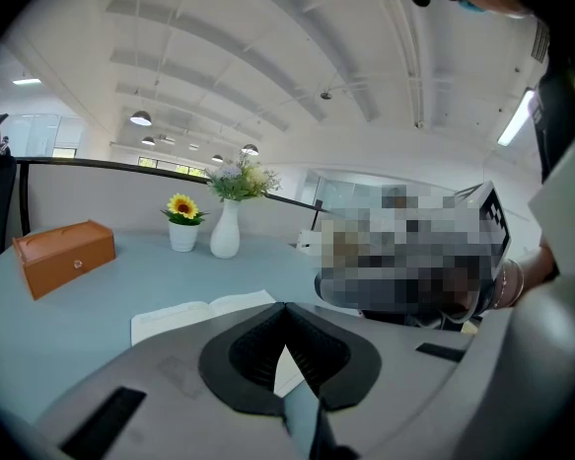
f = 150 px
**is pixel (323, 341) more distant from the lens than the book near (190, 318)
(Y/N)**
N

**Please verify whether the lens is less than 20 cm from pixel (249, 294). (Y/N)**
N

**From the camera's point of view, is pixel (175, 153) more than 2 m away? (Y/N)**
Y

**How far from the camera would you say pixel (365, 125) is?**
Pixel (365, 125) sits about 313.1 cm away.

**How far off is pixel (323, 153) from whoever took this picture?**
It's 386.9 cm away.

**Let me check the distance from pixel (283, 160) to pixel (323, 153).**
About 140.2 cm apart.

